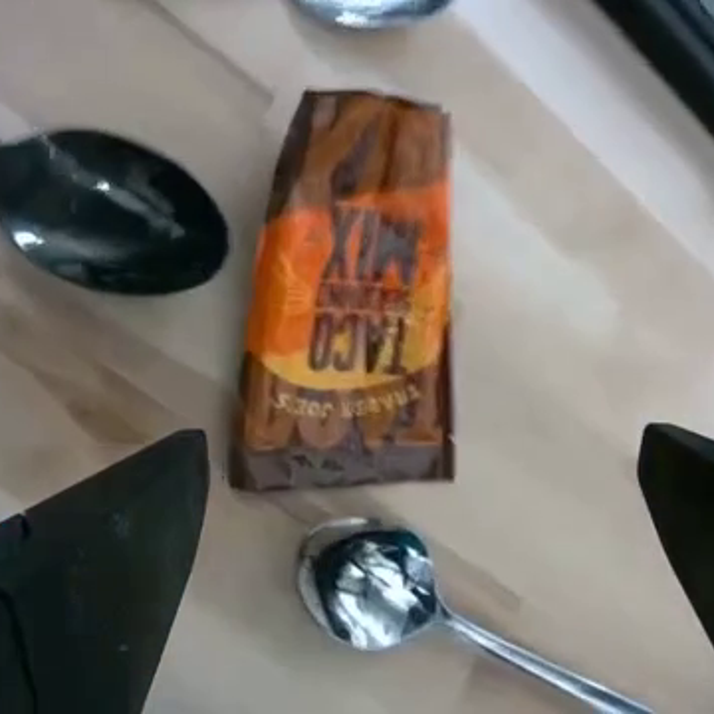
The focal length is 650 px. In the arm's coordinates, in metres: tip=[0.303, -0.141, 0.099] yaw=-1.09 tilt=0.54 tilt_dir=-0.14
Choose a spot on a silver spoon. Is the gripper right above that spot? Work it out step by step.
Silver spoon: at (367, 576)
Spot straight below the gripper: (306, 434)
Offset right in the image ≈ 0.018 m
Offset up in the image ≈ -0.045 m
Image right, in the arm's axes = (cos(yaw), sin(yaw)) = (cos(-1.09), sin(-1.09)) = (0.462, -0.887)
Image up, in the arm's axes = (-sin(yaw), cos(yaw)) = (0.887, 0.462)
Move = offset right × image right + offset up × image up = 0.018 × (0.462, -0.887) + (-0.045) × (0.887, 0.462) = (-0.032, -0.037) m
Goal = tip + move = (0.303, -0.141) + (-0.032, -0.037) = (0.271, -0.178) m
Distance to move = √((-0.032)² + (-0.037)²) = 0.049 m
Lined up (within 0.02 m)? 0.049 ≥ 0.02, so no
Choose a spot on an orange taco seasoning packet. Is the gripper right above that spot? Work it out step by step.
Orange taco seasoning packet: at (346, 417)
Spot straight below the gripper: (306, 434)
Offset right in the image ≈ 0.013 m
Offset up in the image ≈ 0.006 m
Image right, in the arm's axes = (cos(yaw), sin(yaw)) = (cos(-1.09), sin(-1.09)) = (0.462, -0.887)
Image up, in the arm's axes = (-sin(yaw), cos(yaw)) = (0.887, 0.462)
Move = offset right × image right + offset up × image up = 0.013 × (0.462, -0.887) + 0.006 × (0.887, 0.462) = (0.011, -0.009) m
Goal = tip + move = (0.303, -0.141) + (0.011, -0.009) = (0.314, -0.150) m
Distance to move = √(0.011² + (-0.009)²) = 0.014 m
Lined up (within 0.02 m)? 0.014 < 0.02, so yes
